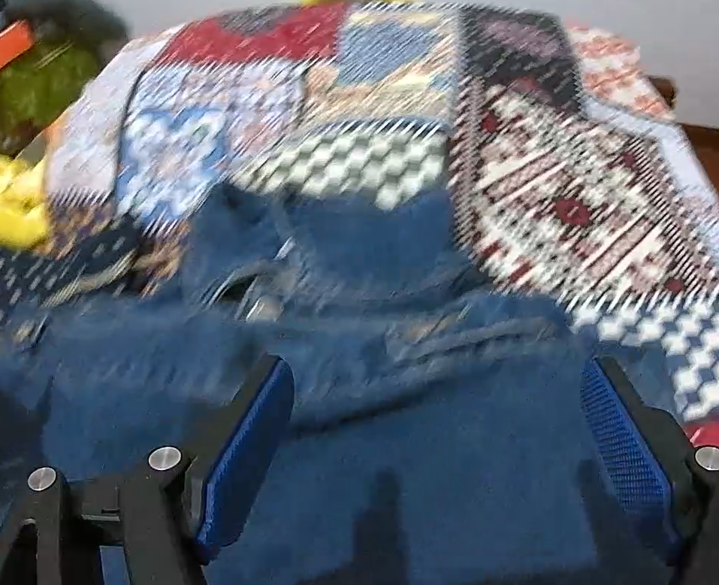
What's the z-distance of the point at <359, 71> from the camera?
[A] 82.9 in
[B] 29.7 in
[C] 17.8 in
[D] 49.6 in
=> C
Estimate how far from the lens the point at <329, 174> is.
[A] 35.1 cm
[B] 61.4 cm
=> A
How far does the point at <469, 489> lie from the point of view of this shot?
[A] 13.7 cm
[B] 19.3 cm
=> B
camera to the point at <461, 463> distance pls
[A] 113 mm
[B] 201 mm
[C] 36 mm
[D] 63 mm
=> B
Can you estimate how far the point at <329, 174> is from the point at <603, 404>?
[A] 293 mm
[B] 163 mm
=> A
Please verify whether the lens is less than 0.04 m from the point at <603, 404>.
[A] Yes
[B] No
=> B
